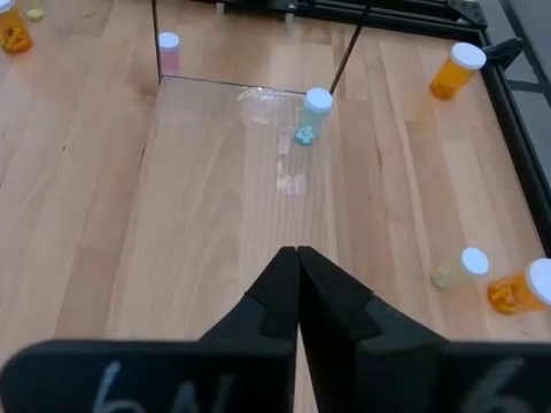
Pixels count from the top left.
**Question:** Please tell me the depth of the yellowish pill bottle at <465, 62> as seen from the camera. Measure in cm. Number only.
**Answer:** 48.9

**Question:** Judging by the image, how wide do you think the yellowish pill bottle at <465, 62> is in cm? Number only.
**Answer:** 4.1

